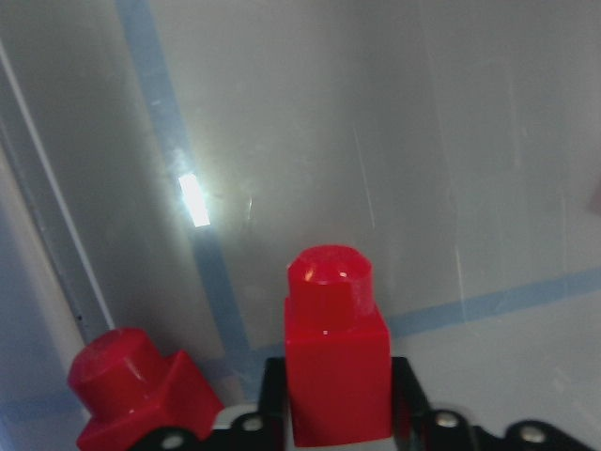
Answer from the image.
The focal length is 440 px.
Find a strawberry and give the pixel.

strawberry not visible

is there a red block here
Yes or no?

yes

